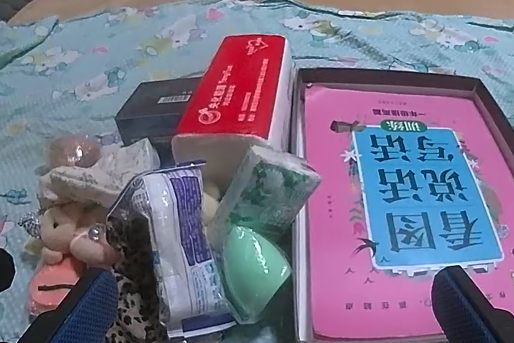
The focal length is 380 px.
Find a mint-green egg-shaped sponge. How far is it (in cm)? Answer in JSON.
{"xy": [256, 268], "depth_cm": 22.3}
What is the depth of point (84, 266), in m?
0.26
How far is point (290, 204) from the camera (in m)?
0.25
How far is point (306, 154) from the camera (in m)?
0.36
